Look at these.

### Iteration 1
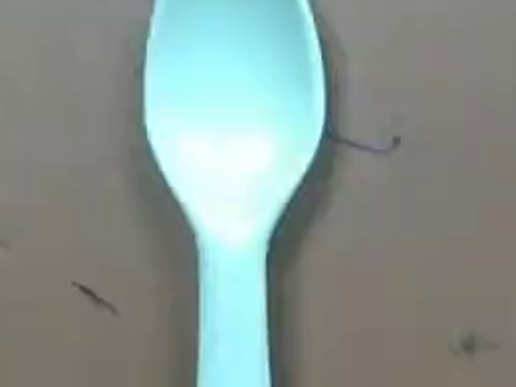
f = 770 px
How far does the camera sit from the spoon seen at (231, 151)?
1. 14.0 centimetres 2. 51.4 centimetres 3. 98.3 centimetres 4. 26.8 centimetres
1. 14.0 centimetres
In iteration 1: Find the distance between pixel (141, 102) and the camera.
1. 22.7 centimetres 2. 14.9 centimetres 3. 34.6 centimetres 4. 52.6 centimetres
2. 14.9 centimetres
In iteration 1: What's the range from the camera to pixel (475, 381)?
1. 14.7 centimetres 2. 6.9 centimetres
1. 14.7 centimetres

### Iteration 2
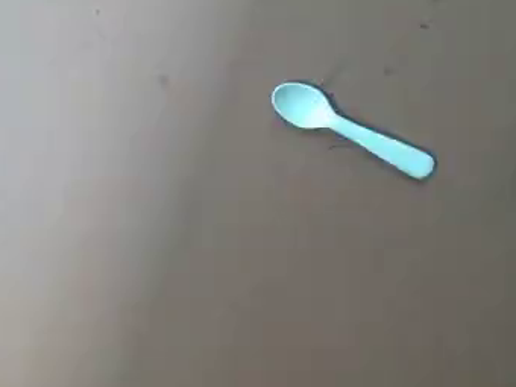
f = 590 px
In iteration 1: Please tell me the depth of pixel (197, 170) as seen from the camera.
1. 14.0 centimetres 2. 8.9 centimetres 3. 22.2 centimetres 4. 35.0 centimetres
1. 14.0 centimetres
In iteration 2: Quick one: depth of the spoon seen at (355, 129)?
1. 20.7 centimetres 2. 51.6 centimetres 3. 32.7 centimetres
2. 51.6 centimetres
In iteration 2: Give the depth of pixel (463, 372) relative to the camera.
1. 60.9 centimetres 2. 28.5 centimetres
1. 60.9 centimetres
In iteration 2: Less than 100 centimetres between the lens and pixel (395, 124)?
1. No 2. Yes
2. Yes
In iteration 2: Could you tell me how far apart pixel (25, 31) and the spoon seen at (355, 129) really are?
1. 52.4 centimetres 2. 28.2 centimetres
2. 28.2 centimetres
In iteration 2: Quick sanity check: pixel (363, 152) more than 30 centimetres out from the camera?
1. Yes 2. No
1. Yes
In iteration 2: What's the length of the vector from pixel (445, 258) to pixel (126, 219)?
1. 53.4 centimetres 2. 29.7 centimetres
2. 29.7 centimetres
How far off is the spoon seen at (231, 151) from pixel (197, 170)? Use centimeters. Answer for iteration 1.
0.7 centimetres
